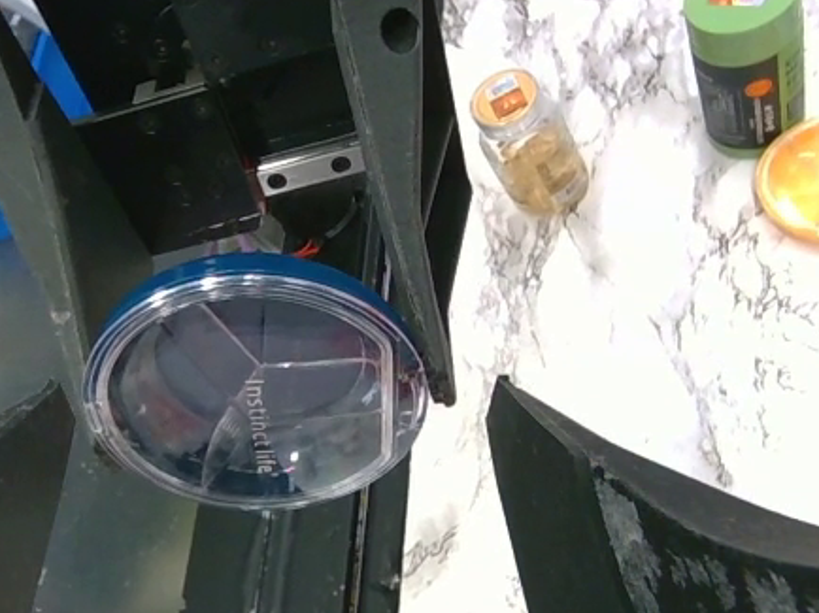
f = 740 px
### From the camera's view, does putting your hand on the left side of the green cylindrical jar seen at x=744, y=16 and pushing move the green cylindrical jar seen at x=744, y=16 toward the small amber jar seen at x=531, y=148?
No

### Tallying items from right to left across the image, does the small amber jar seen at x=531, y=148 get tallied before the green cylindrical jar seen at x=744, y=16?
No

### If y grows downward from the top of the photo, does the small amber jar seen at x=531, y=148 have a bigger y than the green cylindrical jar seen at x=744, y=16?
Yes

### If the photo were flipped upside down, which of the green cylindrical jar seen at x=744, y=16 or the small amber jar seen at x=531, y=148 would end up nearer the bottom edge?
The green cylindrical jar

